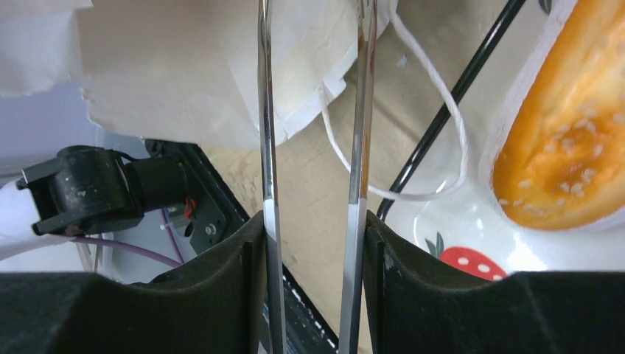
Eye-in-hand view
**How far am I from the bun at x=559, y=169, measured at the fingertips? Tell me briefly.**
The bun at x=559, y=169 is located 103 mm from the end effector's fingertips.

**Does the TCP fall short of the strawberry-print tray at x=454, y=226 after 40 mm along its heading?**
no

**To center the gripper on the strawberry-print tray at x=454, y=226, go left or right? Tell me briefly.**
Aligning the TCP with the strawberry-print tray at x=454, y=226 requires a shift to the right.

